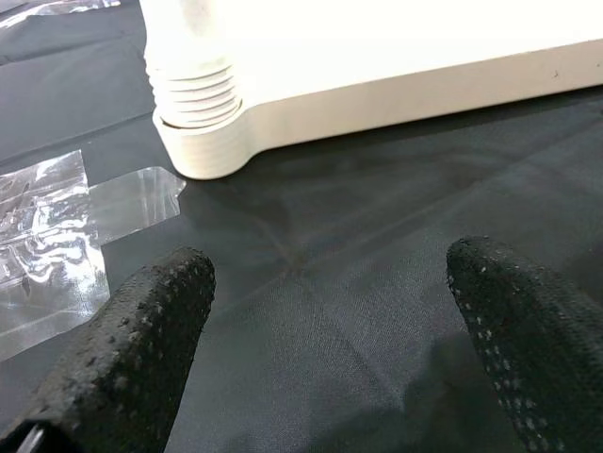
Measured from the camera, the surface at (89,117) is 292 millimeters away.
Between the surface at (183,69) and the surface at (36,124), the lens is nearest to the surface at (183,69).
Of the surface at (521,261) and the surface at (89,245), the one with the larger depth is the surface at (89,245).
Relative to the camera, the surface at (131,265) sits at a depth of 189 millimeters.
